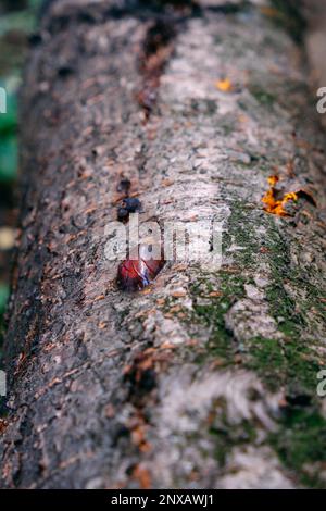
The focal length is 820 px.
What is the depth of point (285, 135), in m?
0.522
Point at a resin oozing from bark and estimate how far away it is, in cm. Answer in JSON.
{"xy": [139, 270], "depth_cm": 40.1}
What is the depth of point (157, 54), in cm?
57.1
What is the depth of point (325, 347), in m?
0.377
